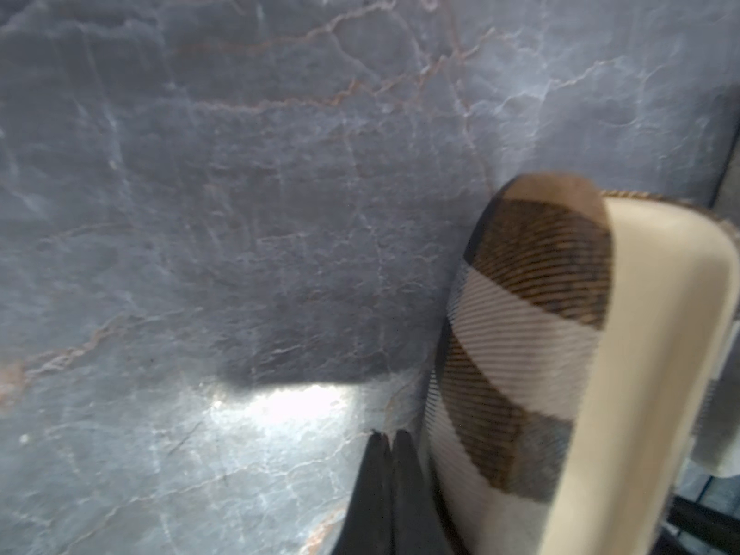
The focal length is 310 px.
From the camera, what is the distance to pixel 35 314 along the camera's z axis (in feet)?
0.269

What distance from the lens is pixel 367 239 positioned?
0.323ft

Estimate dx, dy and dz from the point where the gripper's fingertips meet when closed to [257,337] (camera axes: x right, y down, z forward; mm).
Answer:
(-38, -32, 3)

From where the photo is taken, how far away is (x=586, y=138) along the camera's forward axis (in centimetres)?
10.8

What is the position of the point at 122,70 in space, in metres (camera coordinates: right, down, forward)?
(-0.057, -0.045, 0.073)

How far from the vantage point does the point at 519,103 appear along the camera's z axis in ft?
0.324

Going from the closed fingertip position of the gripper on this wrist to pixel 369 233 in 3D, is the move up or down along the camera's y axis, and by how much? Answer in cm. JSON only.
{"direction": "up", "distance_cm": 6.2}

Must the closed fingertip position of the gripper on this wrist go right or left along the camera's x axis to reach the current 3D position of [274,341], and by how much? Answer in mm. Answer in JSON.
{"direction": "left", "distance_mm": 33}

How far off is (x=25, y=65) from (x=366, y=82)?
0.076m

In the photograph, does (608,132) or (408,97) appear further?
(608,132)

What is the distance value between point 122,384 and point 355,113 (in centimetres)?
9.8

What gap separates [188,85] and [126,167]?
24mm

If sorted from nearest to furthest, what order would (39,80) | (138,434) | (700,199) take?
(39,80), (138,434), (700,199)

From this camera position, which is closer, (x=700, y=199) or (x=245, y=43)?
(x=245, y=43)

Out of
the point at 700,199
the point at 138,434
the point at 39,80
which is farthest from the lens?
the point at 700,199

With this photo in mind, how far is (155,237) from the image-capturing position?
0.084 meters

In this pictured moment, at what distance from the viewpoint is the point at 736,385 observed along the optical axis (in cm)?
12.6

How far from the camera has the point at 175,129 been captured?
0.258 ft

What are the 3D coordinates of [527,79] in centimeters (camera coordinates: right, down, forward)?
(5.1, -5.9, 9.7)

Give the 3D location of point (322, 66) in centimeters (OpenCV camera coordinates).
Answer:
(-1.3, -5.3, 8.3)

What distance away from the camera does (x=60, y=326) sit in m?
0.084

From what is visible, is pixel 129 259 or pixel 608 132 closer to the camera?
pixel 129 259

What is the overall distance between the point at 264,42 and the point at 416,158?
0.049 meters

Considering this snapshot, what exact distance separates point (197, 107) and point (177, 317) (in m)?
0.053

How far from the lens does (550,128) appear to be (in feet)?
0.340

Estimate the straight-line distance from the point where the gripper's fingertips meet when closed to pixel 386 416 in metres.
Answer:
0.024

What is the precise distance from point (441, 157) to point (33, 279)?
113 millimetres
